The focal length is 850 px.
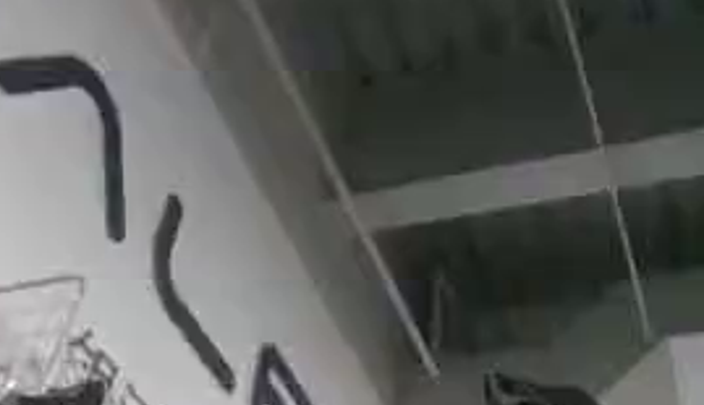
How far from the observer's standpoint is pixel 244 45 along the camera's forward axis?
1962 mm

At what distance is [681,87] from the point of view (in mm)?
2141

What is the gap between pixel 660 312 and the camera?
2.60m

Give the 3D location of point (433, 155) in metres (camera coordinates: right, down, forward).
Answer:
(0.202, -0.124, 2.267)

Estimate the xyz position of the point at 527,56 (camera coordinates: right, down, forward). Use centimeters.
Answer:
(45.4, -38.9, 232.8)

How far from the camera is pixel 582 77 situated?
88.23 inches

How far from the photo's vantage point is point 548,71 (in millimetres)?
2288

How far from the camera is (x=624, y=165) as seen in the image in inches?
85.49

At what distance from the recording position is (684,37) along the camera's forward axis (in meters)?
2.20

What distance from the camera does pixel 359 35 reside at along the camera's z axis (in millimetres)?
2322

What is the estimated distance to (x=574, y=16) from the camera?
2.24 metres
